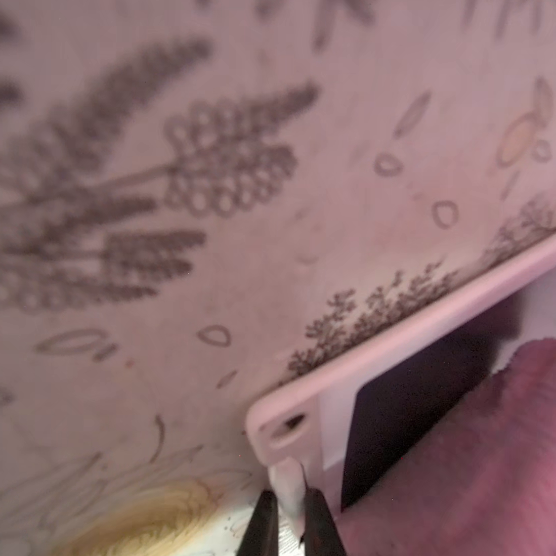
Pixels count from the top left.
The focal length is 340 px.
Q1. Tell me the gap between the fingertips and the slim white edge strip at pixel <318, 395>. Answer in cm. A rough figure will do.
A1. Right now, the slim white edge strip at pixel <318, 395> is 5 cm from the gripper tips.

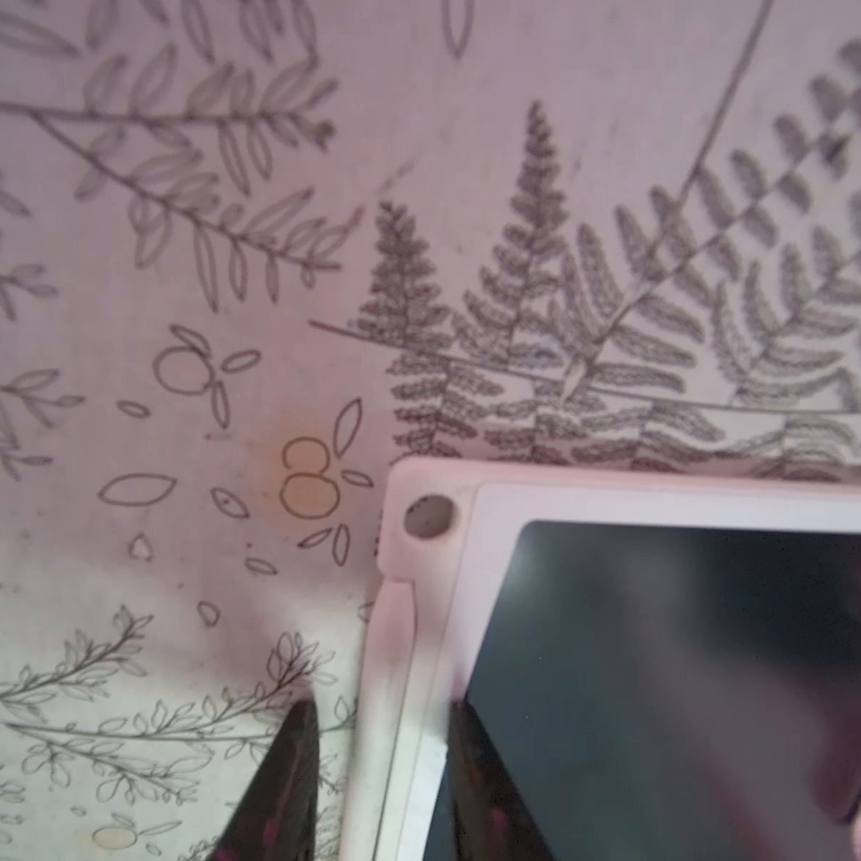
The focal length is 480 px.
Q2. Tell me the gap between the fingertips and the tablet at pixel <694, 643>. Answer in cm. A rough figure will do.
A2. Right now, the tablet at pixel <694, 643> is 6 cm from the gripper tips.

